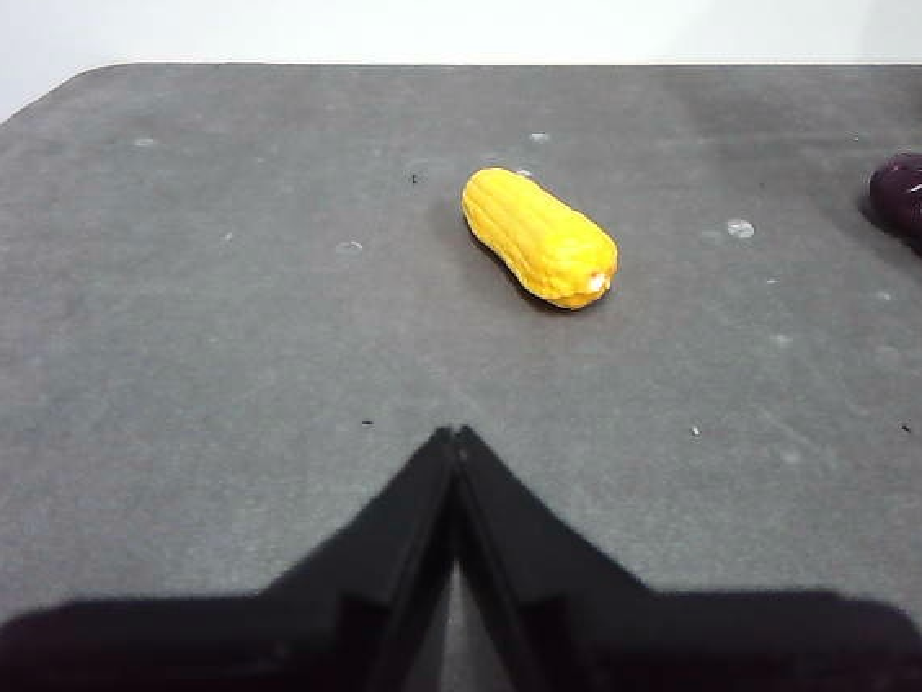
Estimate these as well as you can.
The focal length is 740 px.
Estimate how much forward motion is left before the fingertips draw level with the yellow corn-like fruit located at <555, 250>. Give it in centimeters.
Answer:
23.8 cm.
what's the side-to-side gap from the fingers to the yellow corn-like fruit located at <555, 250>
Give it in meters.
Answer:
Right 0.049 m.
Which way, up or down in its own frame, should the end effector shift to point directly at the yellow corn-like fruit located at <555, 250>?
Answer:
Down.
